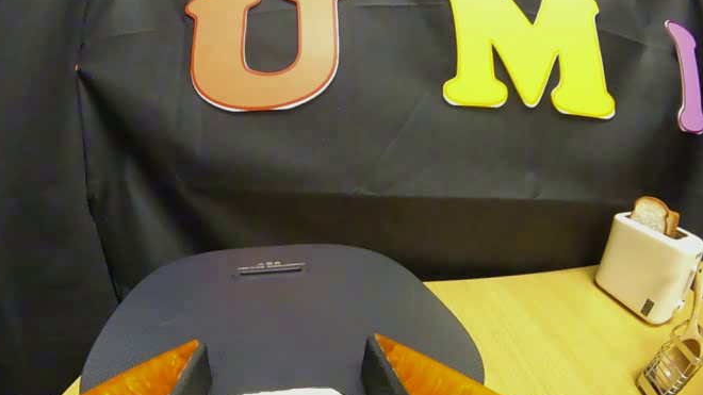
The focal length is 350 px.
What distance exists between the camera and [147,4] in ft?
1.61

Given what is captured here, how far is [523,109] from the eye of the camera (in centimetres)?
47.8

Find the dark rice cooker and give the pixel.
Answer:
[280,313]

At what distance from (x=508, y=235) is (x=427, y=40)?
15.34 inches

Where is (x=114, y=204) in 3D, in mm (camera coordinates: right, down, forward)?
(-494, 14, 582)

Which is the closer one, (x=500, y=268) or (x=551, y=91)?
(x=551, y=91)

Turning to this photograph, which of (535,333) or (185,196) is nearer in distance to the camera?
(535,333)

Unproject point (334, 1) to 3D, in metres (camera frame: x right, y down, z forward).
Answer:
(-0.012, -0.377, 0.482)

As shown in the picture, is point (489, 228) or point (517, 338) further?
point (489, 228)

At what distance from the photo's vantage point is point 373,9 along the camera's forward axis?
18.77 inches

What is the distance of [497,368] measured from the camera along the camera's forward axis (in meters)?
0.33

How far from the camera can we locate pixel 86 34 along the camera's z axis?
0.48 metres

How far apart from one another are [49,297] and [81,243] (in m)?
0.16

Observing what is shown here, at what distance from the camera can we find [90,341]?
1.731ft

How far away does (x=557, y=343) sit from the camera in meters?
0.36

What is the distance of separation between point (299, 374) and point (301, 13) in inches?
22.70

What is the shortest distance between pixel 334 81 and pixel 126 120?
404 millimetres

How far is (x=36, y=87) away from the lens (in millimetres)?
413
